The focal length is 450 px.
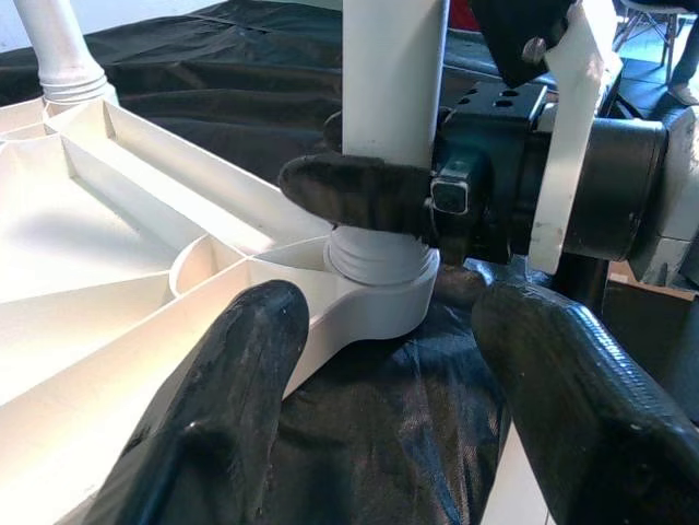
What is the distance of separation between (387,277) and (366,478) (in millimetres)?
75

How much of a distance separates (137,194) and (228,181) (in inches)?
1.94

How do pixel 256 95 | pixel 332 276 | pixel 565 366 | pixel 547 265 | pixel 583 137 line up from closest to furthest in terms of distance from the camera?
pixel 565 366
pixel 583 137
pixel 547 265
pixel 332 276
pixel 256 95

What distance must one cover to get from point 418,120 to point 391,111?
0.40 inches

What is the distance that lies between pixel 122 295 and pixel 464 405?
0.470ft

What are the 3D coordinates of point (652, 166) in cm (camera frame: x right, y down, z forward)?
(8.6, -2.8, 13.0)

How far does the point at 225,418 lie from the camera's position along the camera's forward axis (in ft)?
0.197

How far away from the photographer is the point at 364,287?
18.4 cm

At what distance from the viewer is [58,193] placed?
263mm

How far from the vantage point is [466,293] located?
0.224m

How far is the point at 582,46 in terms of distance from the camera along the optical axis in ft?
0.346

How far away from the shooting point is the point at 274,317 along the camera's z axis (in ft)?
0.268

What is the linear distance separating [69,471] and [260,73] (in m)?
0.379

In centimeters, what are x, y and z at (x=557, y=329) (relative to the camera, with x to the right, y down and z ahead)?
(3.2, 1.1, 7.2)

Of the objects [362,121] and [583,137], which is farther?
[362,121]

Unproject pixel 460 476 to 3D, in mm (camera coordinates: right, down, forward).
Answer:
(36, 74, 156)

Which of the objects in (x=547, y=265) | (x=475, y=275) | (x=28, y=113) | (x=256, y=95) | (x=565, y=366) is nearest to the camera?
(x=565, y=366)

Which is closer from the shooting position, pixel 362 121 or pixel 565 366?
pixel 565 366

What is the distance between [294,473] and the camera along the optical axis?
15.6 cm

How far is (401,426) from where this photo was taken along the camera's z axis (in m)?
0.168

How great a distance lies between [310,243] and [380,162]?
0.060 metres

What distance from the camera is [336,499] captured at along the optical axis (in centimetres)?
14.9

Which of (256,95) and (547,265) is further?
(256,95)
